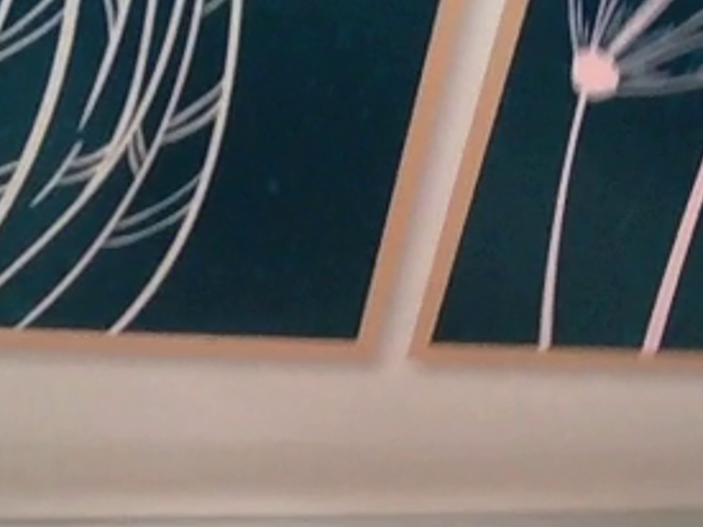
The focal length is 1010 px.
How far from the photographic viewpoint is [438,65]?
0.49 m

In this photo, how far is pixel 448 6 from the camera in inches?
18.68

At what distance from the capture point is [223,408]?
1.821 ft

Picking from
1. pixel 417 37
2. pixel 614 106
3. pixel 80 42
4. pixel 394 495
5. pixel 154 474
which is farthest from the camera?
pixel 394 495

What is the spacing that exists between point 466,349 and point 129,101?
237 millimetres

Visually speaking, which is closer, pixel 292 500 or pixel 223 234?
pixel 223 234

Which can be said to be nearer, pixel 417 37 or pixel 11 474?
pixel 417 37

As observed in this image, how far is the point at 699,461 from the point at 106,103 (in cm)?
45.3

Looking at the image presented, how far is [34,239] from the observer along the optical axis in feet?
1.58

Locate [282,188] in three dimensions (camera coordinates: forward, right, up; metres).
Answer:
(0.499, -0.034, 0.037)

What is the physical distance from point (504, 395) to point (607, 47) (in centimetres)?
21.1

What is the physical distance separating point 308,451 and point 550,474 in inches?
6.53

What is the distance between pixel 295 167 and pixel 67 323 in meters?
0.14

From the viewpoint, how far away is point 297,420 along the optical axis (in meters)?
0.57

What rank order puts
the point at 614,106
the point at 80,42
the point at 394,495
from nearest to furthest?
the point at 80,42
the point at 614,106
the point at 394,495

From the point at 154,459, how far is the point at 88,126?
0.20 meters

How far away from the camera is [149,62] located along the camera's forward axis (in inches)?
17.85

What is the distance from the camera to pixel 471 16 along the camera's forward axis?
0.48 metres

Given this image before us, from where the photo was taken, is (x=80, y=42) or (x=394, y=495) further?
(x=394, y=495)

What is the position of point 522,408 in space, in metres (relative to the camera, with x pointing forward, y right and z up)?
(0.610, 0.104, -0.088)

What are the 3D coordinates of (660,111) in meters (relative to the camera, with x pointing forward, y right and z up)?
(0.531, 0.160, 0.078)

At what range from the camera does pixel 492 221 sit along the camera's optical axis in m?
0.54

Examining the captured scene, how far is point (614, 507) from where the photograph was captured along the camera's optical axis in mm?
676
